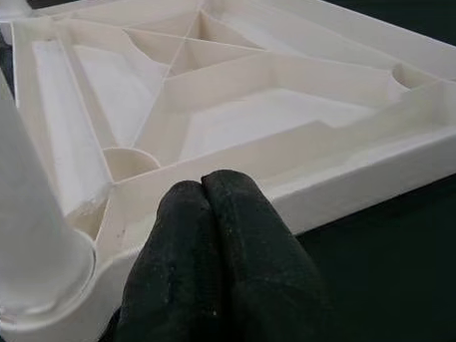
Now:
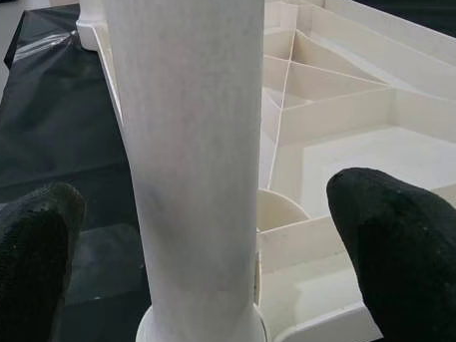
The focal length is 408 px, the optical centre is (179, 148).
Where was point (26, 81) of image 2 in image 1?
out of view
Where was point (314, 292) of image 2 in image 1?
hidden
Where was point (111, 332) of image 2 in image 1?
hidden
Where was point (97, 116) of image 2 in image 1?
hidden
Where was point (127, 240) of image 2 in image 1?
hidden
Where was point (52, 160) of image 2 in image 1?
out of view
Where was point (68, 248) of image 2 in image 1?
on the gripper
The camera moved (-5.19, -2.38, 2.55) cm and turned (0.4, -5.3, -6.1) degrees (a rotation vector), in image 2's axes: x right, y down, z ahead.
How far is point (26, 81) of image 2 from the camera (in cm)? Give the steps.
In image 1: out of view, so can't triangulate
Depth ≈ 49.0 cm
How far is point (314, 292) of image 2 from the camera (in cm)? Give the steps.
In image 1: hidden, so can't triangulate
Depth ≈ 20.3 cm
